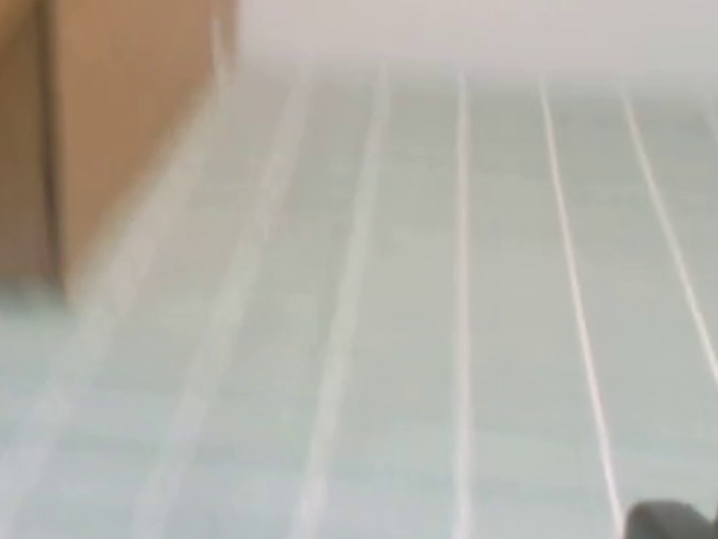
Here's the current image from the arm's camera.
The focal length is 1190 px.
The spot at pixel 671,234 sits 56.3 cm from the camera.
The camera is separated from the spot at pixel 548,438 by 40.7 cm.
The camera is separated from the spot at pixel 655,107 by 71.4 cm.
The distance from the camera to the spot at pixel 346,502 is 36.6 cm.
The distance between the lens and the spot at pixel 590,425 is 41.7 cm.
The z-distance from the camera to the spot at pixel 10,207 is 45.7 cm.
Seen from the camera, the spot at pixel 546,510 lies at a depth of 37.3 cm.
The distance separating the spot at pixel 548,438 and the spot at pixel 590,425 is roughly 1.9 cm.
